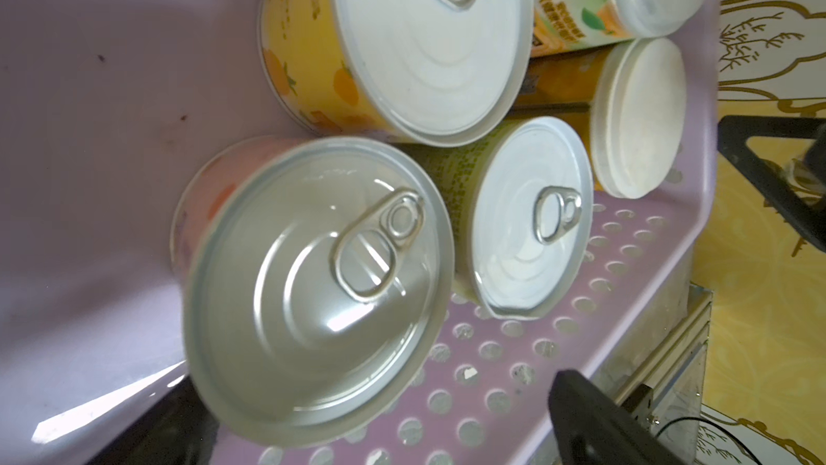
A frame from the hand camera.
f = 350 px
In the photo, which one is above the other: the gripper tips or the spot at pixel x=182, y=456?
In the photo, the gripper tips are above the spot at pixel x=182, y=456.
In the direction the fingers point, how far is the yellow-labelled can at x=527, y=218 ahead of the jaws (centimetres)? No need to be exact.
5 cm ahead.
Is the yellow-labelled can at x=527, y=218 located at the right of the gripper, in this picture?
yes
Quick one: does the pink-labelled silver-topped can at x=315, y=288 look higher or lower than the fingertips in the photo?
In the photo, the pink-labelled silver-topped can at x=315, y=288 appears higher than the fingertips.
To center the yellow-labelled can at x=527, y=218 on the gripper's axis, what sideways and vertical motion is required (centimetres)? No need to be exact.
It's 6 cm right and 2 cm up.
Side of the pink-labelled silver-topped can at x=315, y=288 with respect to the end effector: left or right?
I'm going with left.
